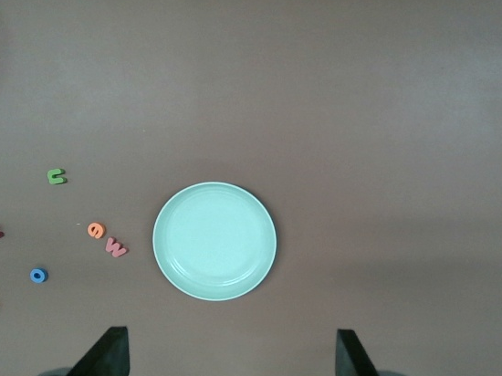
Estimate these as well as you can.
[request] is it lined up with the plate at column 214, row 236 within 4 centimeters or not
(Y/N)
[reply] N
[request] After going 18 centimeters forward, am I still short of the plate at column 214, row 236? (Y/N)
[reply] Y
